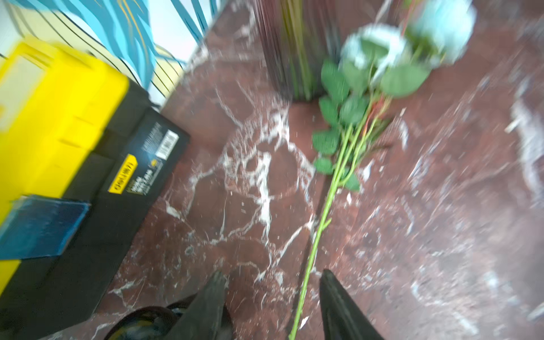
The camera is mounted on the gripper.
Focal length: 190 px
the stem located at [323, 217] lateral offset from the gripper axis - right by 6.2 cm
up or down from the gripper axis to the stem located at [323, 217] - down
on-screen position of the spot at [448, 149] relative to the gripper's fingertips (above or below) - above
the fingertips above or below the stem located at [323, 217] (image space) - below
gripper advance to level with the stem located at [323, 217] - 11.5 cm
